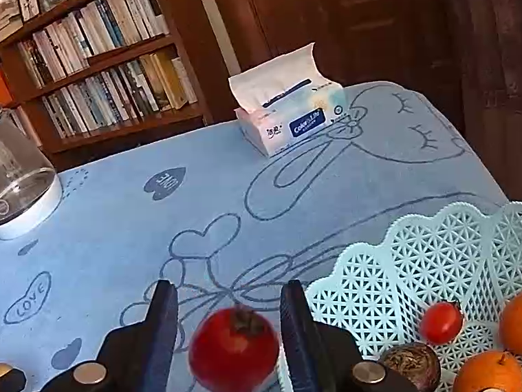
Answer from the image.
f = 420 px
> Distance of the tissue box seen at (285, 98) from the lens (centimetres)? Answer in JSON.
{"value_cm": 51.9}
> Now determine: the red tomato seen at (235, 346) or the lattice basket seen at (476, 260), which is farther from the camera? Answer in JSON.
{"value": "lattice basket"}
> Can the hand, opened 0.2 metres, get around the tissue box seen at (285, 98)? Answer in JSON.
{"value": true}
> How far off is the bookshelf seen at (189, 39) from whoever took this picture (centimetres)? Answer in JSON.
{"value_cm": 132.4}
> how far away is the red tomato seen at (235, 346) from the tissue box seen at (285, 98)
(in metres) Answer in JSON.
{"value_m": 0.437}
